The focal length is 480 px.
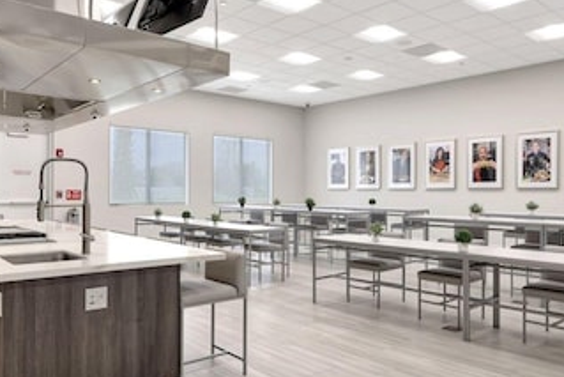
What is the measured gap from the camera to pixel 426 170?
10.4m

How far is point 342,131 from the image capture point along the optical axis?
12284 mm

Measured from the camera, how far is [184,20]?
11.5ft

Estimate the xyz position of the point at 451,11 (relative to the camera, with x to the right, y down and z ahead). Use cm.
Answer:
(217, -225, 606)

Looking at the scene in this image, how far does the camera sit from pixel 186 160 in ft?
35.7

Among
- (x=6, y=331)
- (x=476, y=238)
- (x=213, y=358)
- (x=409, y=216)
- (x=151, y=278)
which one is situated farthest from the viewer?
(x=409, y=216)

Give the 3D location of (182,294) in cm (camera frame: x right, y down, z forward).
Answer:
(-63, 68, 315)

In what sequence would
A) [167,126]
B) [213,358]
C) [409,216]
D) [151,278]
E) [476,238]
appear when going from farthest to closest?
[167,126] > [409,216] > [476,238] > [213,358] > [151,278]

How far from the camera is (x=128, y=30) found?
263 centimetres

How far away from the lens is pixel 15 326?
241 centimetres

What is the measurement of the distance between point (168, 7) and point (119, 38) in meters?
1.13

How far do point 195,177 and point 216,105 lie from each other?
1.80m

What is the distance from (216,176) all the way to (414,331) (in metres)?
7.95

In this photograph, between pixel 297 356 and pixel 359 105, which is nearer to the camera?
pixel 297 356

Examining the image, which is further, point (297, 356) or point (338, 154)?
point (338, 154)

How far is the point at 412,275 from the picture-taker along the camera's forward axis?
7.01 metres

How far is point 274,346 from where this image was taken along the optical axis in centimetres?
389

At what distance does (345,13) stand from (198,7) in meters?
3.24

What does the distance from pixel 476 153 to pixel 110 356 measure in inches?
335

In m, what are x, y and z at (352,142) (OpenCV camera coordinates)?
(1.79, -1.15, 12.02)

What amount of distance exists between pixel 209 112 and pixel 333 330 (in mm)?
7893

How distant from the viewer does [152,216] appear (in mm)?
9903

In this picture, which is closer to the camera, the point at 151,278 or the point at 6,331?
the point at 6,331
